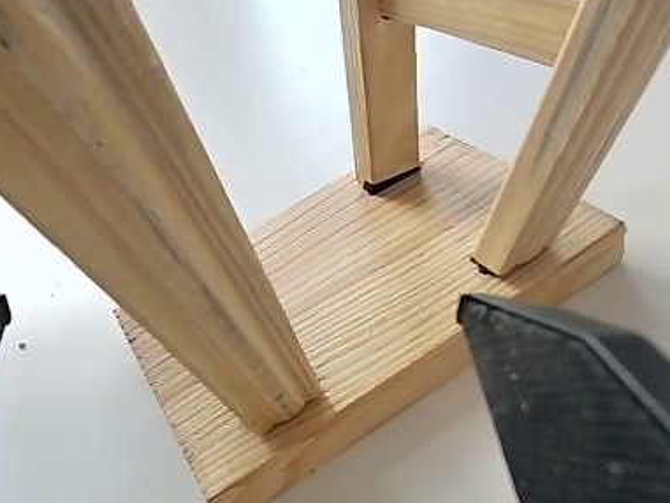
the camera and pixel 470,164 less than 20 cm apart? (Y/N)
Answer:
N
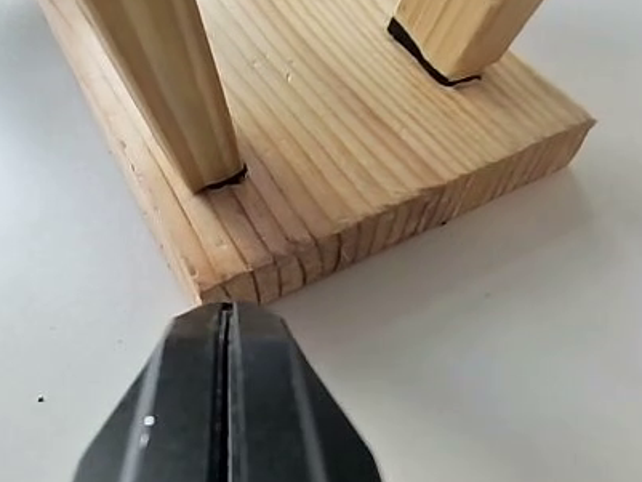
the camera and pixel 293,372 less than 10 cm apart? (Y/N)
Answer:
Y
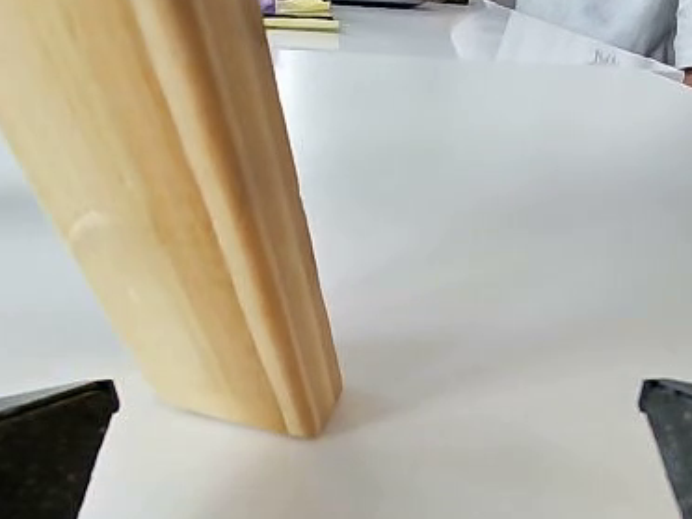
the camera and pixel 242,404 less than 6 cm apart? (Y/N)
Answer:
N
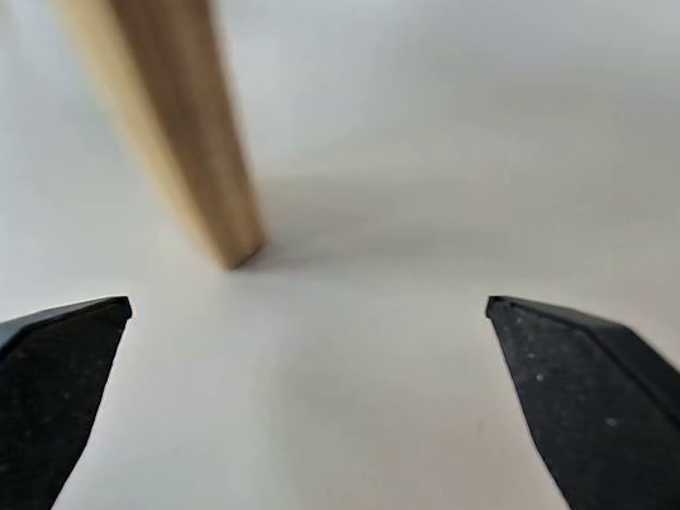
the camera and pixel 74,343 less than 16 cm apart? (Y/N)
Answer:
Y
